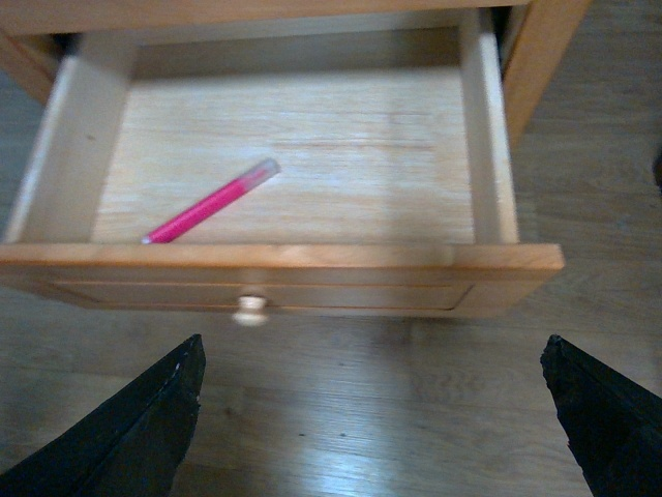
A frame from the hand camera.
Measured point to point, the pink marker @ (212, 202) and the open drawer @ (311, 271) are 16 cm apart.
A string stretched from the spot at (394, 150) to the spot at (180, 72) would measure 24 cm.
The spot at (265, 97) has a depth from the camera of 41 cm.
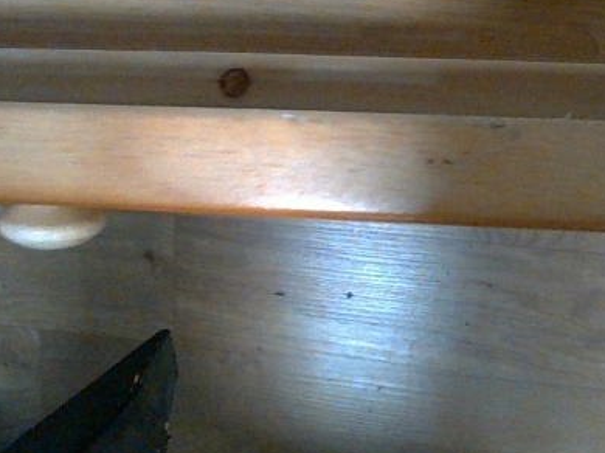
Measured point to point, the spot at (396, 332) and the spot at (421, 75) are 41 cm apart.
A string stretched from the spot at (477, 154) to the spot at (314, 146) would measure 2 cm.
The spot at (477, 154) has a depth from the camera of 8 cm.
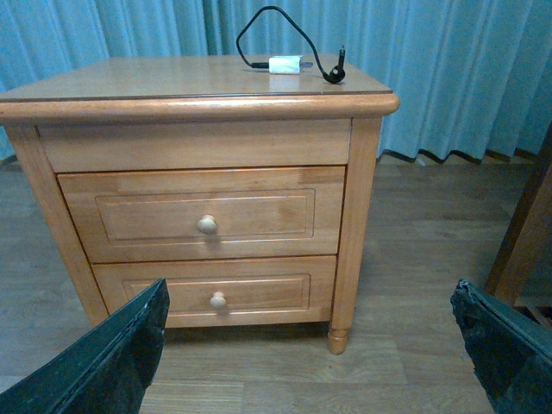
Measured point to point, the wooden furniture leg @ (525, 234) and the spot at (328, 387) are 45 cm apart.
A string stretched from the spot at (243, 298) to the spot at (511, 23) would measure 139 cm.
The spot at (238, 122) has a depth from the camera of 40 cm.
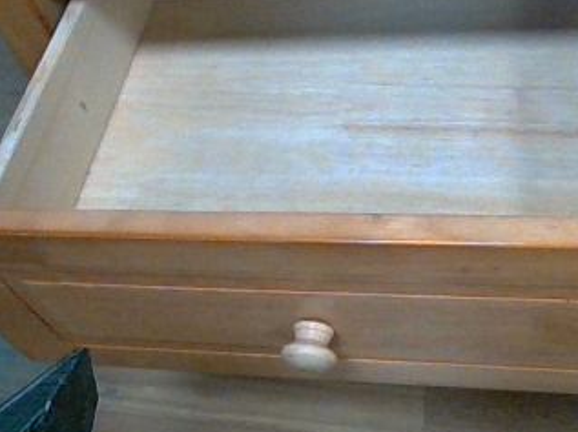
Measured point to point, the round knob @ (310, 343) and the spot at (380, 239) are 8 cm apart.
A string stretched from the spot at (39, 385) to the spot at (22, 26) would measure 43 cm.
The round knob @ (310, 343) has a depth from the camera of 34 cm.
